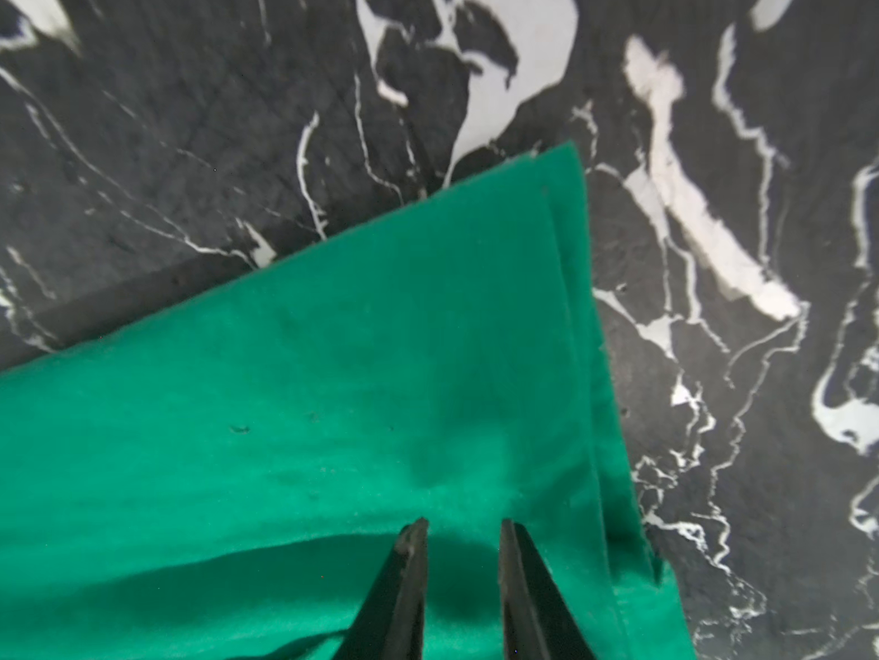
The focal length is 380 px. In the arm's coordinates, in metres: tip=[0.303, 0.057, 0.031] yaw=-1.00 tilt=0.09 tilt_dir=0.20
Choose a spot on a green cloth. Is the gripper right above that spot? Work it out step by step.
Green cloth: pixel (188, 476)
Going straight down, the gripper lands at: (465, 479)
Gap right in the image ≈ -0.078 m
Gap up in the image ≈ 0.007 m
Image right, in the arm's axes = (cos(yaw), sin(yaw)) = (cos(-1.00), sin(-1.00)) = (0.540, -0.841)
Image up, in the arm's axes = (-sin(yaw), cos(yaw)) = (0.841, 0.540)
Move = gap right * image right + gap up * image up = -0.078 * (0.540, -0.841) + 0.007 * (0.841, 0.540) = (-0.036, 0.069) m
Target = tip + move = (0.303, 0.057) + (-0.036, 0.069) = (0.267, 0.126) m
Distance to move = sqrt((-0.036)^2 + 0.069^2) = 0.078 m
Lined up (within 0.02 m)? 0.078 >= 0.02, so no
